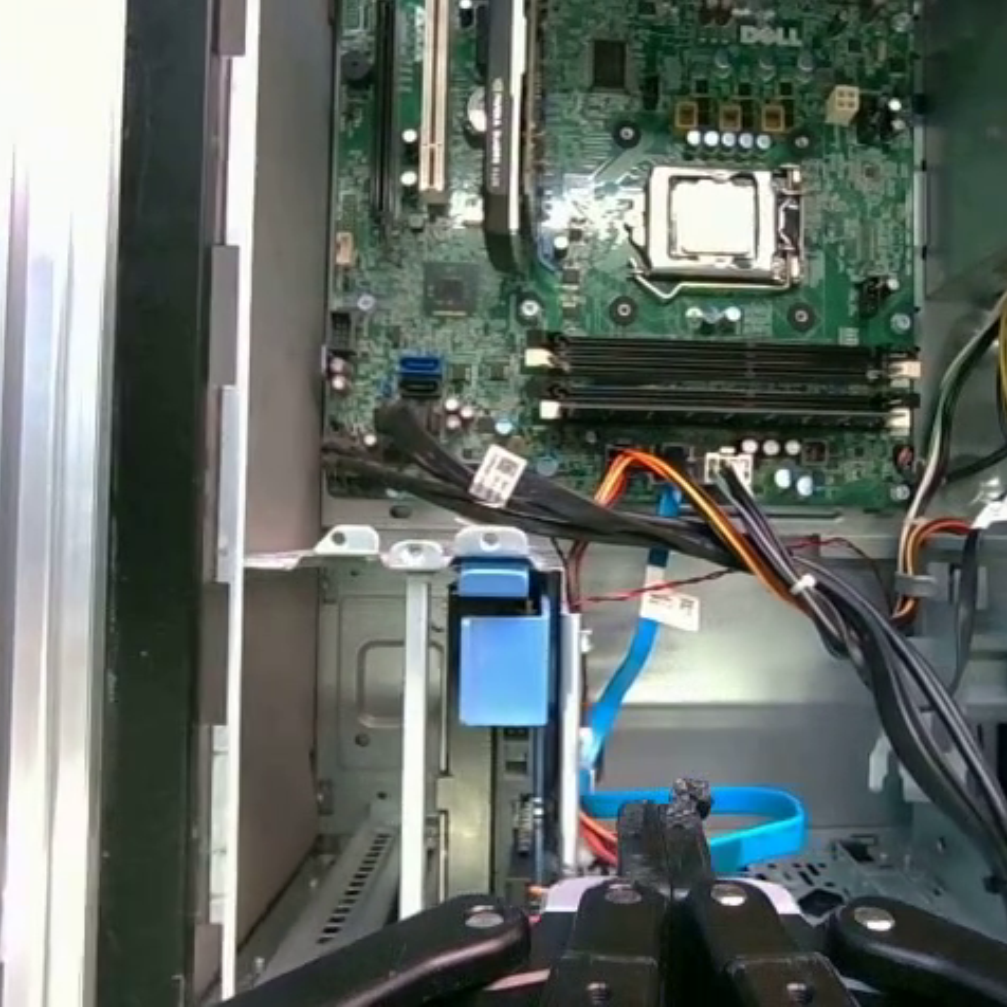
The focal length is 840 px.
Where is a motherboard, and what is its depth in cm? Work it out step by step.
Location: (620, 208)
Endpoints: (333, 251), (912, 251)
Span in pixels = 912 − 333 = 579 px
True span ≈ 24.1 cm
Depth = focal length × true span ÷ span in pixels = 840 × 24.1 ÷ 579 = 35.0 cm
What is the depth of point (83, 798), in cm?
34.5
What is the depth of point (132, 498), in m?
0.18
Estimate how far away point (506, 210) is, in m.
0.28
